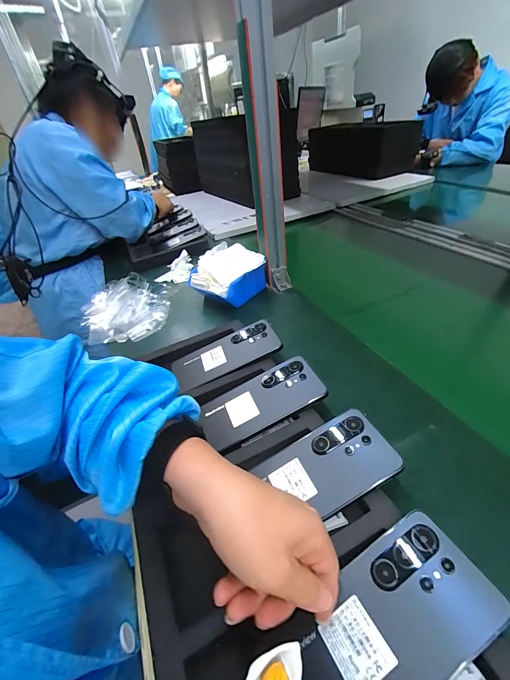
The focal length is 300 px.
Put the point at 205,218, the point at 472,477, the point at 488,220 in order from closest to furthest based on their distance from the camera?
the point at 472,477 < the point at 205,218 < the point at 488,220

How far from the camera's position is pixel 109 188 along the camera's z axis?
866 mm

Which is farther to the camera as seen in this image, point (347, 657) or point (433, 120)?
point (433, 120)

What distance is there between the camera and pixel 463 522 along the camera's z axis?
277mm

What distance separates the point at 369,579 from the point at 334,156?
1.639 meters

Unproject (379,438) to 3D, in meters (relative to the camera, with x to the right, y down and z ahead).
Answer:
(0.124, 0.098, 0.301)

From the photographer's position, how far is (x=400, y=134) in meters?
1.223

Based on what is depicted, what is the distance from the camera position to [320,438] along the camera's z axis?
1.046ft

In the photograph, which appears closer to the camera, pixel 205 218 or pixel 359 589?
pixel 359 589

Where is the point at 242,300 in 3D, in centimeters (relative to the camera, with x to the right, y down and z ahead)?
(-2.6, -8.0, 61.9)

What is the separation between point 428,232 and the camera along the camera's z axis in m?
0.839

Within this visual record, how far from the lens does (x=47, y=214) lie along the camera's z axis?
0.867 metres

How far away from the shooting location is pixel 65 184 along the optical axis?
84.3 cm

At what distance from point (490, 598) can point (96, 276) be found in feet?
3.526

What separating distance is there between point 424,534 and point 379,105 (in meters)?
2.681

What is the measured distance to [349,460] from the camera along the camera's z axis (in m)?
0.296

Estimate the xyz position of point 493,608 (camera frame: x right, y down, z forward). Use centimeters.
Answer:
(15.9, 17.9, 20.1)

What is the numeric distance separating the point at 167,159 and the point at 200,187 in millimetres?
246

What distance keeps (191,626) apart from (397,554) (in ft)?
0.551

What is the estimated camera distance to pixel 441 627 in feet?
0.661

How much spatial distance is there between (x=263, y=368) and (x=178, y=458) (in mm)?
229

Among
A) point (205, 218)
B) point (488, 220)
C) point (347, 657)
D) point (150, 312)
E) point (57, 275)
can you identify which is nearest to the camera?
point (347, 657)
